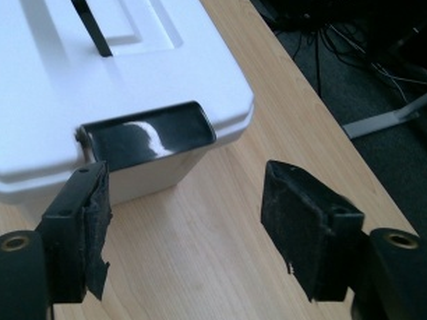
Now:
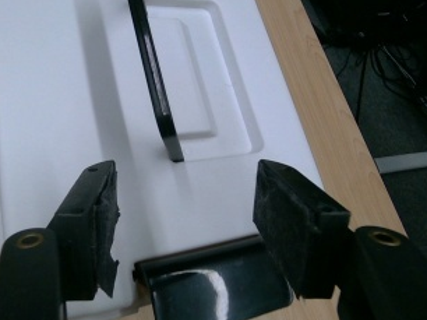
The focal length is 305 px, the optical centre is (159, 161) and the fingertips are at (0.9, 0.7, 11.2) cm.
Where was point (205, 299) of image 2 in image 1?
[137, 139]
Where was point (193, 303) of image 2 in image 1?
[126, 142]
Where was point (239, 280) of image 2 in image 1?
[166, 125]
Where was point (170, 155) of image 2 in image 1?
[99, 49]
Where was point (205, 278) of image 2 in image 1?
[136, 126]
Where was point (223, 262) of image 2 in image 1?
[151, 115]
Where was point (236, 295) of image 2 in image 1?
[165, 135]
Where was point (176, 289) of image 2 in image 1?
[109, 133]
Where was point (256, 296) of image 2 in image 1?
[182, 136]
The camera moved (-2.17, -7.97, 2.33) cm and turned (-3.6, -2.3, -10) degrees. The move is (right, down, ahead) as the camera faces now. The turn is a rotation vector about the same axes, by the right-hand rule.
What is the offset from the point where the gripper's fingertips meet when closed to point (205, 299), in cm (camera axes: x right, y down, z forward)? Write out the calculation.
In image 1: (137, 139)
Lens distortion: small
Corrected for the turn = (137, 139) rotated by (3.6, 2.3, 10) degrees = (155, 117)
Parallax in y = 117 − 299 = -182 px
Pixels from centre = 117 − 161 = -44 px
Depth = (focal length × move down − pixels from centre × move ahead) / parallax = (305 × (-7.97) − (-44) × 2.33) / (-182) = (-2430.85 − (-102.52)) / (-182) = -2328.33 / (-182) = 12.8 cm
Right of the camera = (x − centre x) × depth / focal length = (205 − 159) × 12.8 / 305 = 1.9 cm
Down from the camera = (y − centre y) × depth / focal length = (299 − 161) × 12.8 / 305 = 5.8 cm
From the fingertips = (right, down, depth) − fingertips = (1.9, 5.8, 12.8) − (0.9, 0.7, 11.2) = (1.0, 5.1, 1.6) cm
Between the fingers? no
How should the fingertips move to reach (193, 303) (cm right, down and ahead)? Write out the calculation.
In image 1: (126, 142)
Lens distortion: small
Corrected for the turn = (126, 142) rotated by (3.6, 2.3, 10) degrees = (144, 118)
Parallax in y = 118 − 303 = -185 px
Pixels from centre = 118 − 161 = -43 px
Depth = (focal length × move down − pixels from centre × move ahead) / parallax = (305 × (-7.97) − (-43) × 2.33) / (-185) = (-2430.85 − (-100.19)) / (-185) = -2330.66 / (-185) = 12.6 cm
Right of the camera = (x − centre x) × depth / focal length = (193 − 159) × 12.6 / 305 = 1.4 cm
Down from the camera = (y − centre y) × depth / focal length = (303 − 161) × 12.6 / 305 = 5.9 cm
From the fingertips = (right, down, depth) − fingertips = (1.4, 5.9, 12.6) − (0.9, 0.7, 11.2) = (0.5, 5.2, 1.4) cm
Between the fingers? no
